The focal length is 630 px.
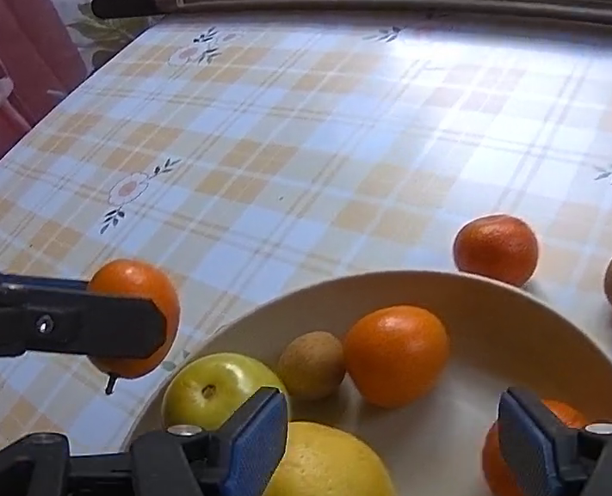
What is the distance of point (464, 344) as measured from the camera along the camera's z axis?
9.30 inches

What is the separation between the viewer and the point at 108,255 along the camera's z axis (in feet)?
1.214

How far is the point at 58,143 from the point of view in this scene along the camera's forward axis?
501 millimetres

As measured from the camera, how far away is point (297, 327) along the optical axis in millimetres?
259

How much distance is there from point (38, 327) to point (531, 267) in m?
0.182

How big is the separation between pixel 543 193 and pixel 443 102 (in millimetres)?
102

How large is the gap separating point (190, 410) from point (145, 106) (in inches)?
13.01

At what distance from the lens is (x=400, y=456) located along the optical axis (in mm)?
222

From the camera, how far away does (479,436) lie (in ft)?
0.709

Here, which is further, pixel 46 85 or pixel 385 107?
pixel 46 85

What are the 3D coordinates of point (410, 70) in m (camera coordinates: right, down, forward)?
(0.066, -0.115, 0.400)

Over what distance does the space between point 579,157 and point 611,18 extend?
13.2 centimetres

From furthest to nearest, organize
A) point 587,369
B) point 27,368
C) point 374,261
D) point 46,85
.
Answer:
point 46,85, point 27,368, point 374,261, point 587,369

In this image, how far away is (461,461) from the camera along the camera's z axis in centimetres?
21.2

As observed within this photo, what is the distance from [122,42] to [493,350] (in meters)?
0.863

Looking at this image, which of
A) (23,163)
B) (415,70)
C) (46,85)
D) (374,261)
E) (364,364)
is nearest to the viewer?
(364,364)

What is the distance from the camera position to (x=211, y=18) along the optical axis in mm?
577

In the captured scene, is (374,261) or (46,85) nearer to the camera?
(374,261)

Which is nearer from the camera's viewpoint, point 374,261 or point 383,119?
point 374,261

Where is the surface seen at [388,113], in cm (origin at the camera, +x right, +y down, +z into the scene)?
(4.8, -8.0, 37.3)

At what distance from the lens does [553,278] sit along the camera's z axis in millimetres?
254

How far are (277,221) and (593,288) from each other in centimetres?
16.5

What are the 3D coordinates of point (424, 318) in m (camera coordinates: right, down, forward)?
(0.042, 0.025, 0.225)
